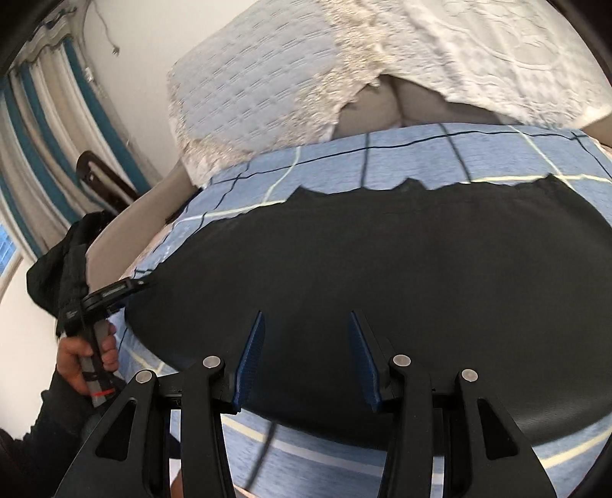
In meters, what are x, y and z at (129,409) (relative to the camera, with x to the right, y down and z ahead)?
(-0.055, 0.049, 0.047)

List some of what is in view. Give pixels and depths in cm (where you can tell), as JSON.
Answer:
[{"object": "large black garment", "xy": [383, 268], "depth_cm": 19.5}, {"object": "blue checked bedsheet", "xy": [383, 161], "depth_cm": 36.4}, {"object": "white lace pillow", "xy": [477, 49]}]

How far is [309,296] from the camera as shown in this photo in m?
0.202

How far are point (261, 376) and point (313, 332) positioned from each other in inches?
2.09

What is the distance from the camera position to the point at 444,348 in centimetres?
12.1

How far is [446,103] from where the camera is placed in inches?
13.62

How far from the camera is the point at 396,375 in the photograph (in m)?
0.069

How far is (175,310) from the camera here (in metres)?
0.260

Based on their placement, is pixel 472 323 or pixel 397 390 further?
pixel 472 323

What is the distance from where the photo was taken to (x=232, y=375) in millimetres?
70

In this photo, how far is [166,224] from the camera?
2.305 ft

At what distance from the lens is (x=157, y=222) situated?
0.701 meters

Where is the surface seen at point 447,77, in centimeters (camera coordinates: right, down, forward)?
(29.2, -36.2, 30.8)

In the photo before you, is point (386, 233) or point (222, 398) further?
point (386, 233)

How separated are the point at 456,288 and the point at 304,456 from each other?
15.8 cm

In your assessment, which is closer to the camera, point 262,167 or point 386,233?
point 386,233

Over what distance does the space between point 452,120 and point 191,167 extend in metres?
0.813

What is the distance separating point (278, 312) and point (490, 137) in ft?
1.445
